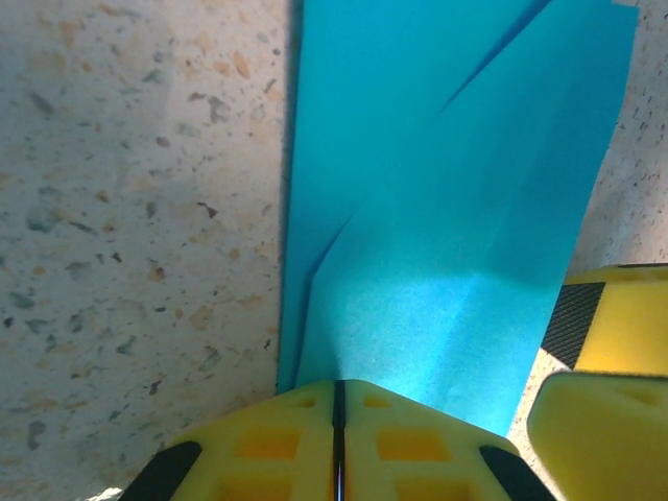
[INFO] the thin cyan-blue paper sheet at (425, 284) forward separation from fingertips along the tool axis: 0.014 meters.
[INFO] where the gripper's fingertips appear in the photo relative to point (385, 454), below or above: Above.
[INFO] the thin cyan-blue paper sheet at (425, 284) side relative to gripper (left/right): Right.
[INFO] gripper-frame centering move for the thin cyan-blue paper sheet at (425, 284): Right by 0.020 meters and up by 0.022 meters.
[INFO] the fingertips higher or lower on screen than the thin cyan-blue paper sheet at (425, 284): Lower.
